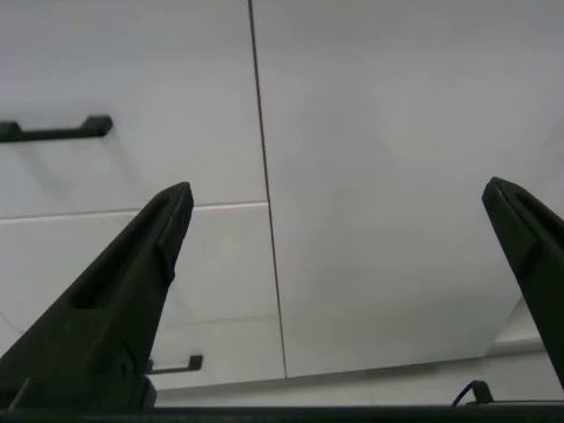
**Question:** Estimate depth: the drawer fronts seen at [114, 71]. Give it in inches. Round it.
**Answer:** Estimated at 13 inches.

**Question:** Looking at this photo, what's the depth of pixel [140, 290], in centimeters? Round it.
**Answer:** 9 centimeters or so.

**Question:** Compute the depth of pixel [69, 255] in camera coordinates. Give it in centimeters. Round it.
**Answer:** It's roughly 48 centimeters from the lens.

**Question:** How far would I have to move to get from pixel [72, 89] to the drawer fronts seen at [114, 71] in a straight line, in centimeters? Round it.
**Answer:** They're about 4 centimeters apart.

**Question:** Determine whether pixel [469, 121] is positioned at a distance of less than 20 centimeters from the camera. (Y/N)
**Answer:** N.

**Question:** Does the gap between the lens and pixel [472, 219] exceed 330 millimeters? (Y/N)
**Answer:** Y.

